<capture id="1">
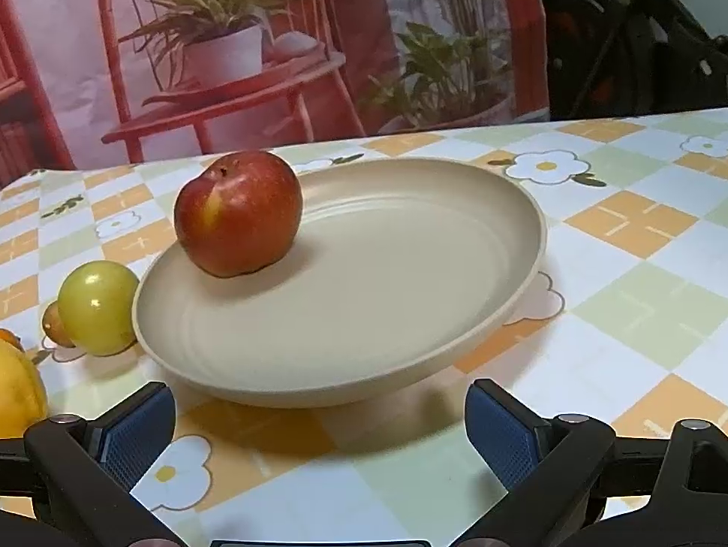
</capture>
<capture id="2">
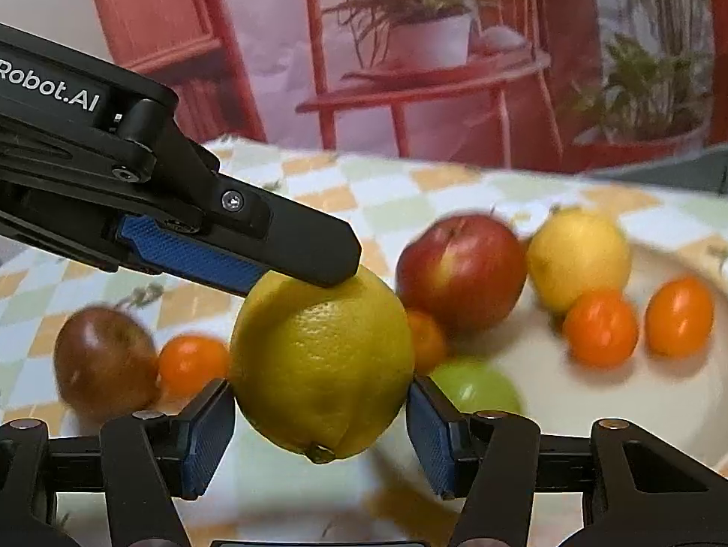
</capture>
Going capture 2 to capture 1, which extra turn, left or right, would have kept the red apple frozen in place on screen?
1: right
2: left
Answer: 2
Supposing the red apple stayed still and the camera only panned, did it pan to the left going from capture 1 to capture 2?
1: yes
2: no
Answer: 1
